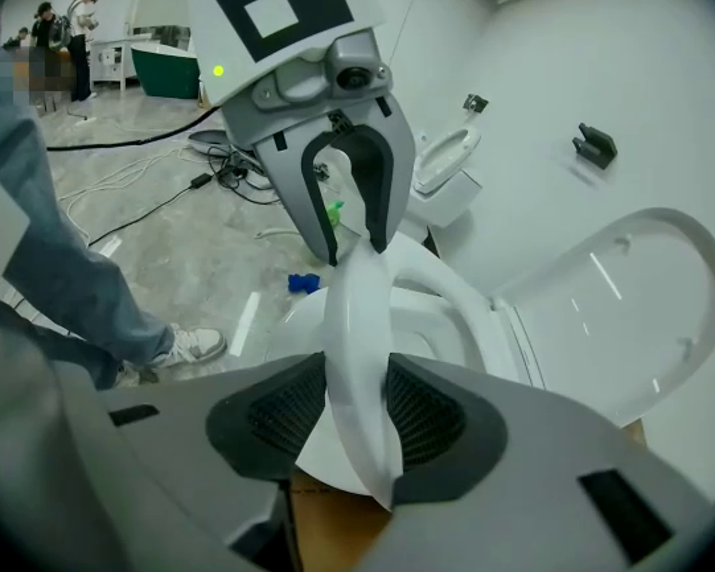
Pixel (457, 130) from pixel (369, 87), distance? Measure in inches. 45.1 inches
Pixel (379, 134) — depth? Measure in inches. 4.3 inches
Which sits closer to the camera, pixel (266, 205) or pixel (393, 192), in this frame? pixel (393, 192)
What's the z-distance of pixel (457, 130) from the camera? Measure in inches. 31.8 inches
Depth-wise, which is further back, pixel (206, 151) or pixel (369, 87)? pixel (206, 151)
